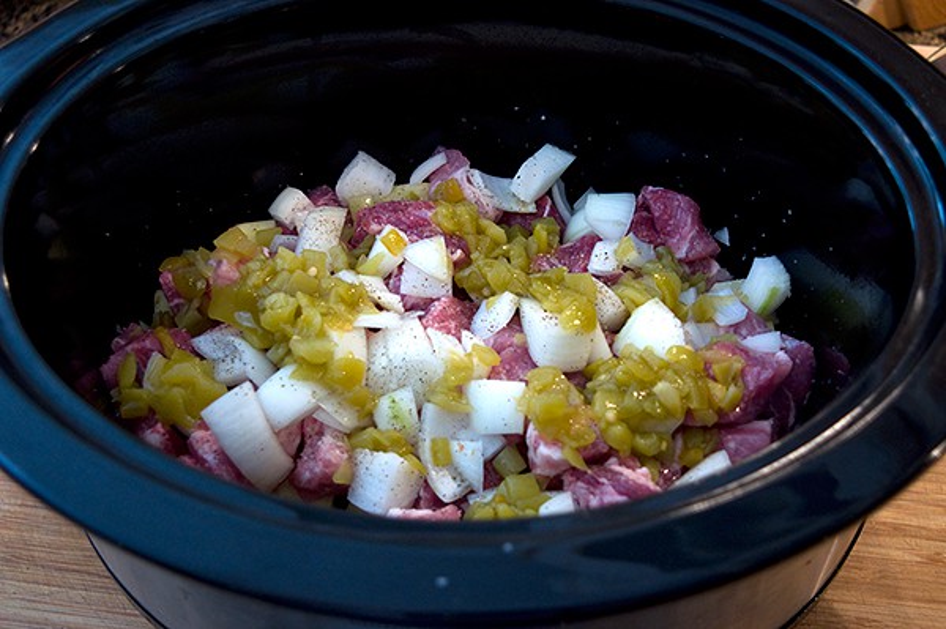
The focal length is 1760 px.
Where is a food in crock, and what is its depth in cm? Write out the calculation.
Position in the image: (461, 347)
Opposite edges: (114, 353), (808, 347)
Apparent size = sqrt((808 - 114)^2 + (353 - 347)^2) = 694 px
True size ≈ 23.5 cm
Depth = focal length * true size / apparent size = 1760 * 23.5 / 694 = 59.6 cm
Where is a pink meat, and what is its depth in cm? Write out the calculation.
Position in the image: (609, 483)
Opposite edges: (565, 487), (651, 478)
Apparent size = sqrt((651 - 565)^2 + (487 - 478)^2) = 86 px
True size ≈ 2.7 cm
Depth = focal length * true size / apparent size = 1760 * 2.7 / 86 = 55.3 cm
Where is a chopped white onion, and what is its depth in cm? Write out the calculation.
Position in the image: (248, 437)
Opposite edges: (223, 394), (278, 484)
Apparent size = sqrt((278 - 223)^2 + (484 - 394)^2) = 105 px
True size ≈ 3.4 cm
Depth = focal length * true size / apparent size = 1760 * 3.4 / 105 = 57.0 cm
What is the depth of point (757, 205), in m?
0.643
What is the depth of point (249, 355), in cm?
59.9
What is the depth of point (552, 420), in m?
0.555
